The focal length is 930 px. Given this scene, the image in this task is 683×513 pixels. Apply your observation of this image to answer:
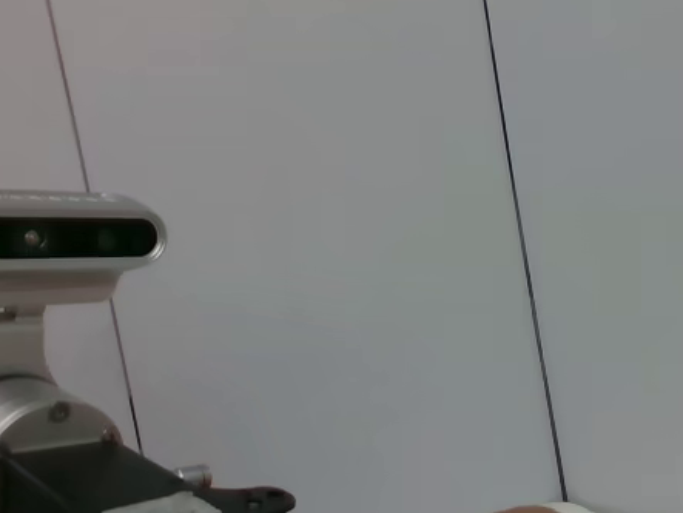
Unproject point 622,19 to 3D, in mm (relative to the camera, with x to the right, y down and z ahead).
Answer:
(236, -200, 784)

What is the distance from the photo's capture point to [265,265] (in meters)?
0.859

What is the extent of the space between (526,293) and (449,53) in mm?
256

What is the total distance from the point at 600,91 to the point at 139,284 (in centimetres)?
43.8

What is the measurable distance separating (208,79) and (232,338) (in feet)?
0.768

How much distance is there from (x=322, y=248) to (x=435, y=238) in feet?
0.386

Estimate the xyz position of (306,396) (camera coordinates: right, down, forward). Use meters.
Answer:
(-0.033, 0.131, 0.877)

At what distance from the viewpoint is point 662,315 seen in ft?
2.620

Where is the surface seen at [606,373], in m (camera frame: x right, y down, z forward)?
(0.249, 0.110, 0.879)

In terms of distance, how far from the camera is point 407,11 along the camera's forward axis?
0.899 metres

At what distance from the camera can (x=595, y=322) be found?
0.879m

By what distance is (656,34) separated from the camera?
0.754 m

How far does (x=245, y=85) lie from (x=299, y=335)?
235 millimetres

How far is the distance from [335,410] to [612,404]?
261 millimetres

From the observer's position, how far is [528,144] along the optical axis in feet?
3.038

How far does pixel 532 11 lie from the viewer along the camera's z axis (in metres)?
0.884

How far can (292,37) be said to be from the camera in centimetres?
86.0

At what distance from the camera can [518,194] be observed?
95.4cm
